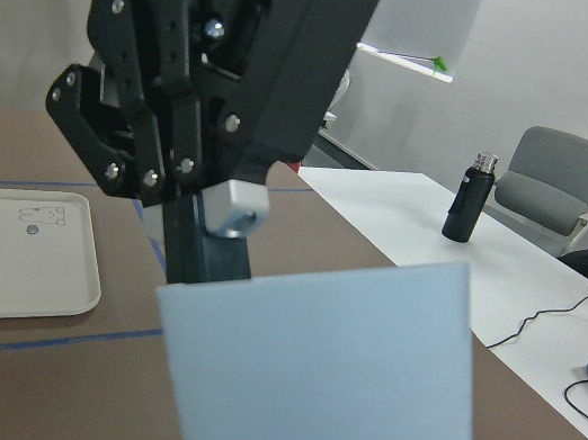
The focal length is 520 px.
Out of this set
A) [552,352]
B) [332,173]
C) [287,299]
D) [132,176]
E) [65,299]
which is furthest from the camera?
[332,173]

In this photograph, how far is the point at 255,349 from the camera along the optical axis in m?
0.13

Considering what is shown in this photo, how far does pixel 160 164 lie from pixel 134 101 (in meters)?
0.03

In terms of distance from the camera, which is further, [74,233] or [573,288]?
[573,288]

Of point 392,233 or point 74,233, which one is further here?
point 392,233

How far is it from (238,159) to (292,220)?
822mm

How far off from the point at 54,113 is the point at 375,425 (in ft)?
0.54

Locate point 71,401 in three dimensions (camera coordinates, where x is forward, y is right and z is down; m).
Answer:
(0.488, -0.212, 0.173)

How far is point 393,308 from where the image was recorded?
0.13m

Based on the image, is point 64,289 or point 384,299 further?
point 64,289

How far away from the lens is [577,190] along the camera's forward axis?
2.46m

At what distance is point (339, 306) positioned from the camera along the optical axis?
12.5 cm

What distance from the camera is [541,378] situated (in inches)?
35.61

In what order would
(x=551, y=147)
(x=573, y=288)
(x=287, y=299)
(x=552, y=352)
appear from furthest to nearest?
1. (x=551, y=147)
2. (x=573, y=288)
3. (x=552, y=352)
4. (x=287, y=299)

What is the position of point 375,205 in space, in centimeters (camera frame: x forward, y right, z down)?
(144.4, 22.4, -4.0)

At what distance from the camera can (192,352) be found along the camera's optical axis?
13.1 cm

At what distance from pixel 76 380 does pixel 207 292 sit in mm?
451

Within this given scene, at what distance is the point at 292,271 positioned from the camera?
806 mm

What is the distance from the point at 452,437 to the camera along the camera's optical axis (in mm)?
138

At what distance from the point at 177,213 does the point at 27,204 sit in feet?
2.39

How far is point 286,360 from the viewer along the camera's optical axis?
0.13 m

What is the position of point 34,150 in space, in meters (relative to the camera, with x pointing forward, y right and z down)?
(0.975, -0.497, -0.134)

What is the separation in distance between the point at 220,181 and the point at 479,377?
623 millimetres
